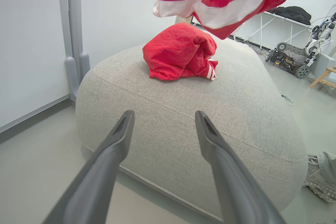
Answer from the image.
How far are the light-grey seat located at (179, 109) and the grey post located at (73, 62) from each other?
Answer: 486 millimetres
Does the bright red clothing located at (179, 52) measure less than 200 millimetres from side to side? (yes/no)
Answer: Yes
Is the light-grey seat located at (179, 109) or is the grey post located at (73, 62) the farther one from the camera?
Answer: The grey post
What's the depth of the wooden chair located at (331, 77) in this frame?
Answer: 1982 millimetres
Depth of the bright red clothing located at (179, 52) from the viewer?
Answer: 305 millimetres
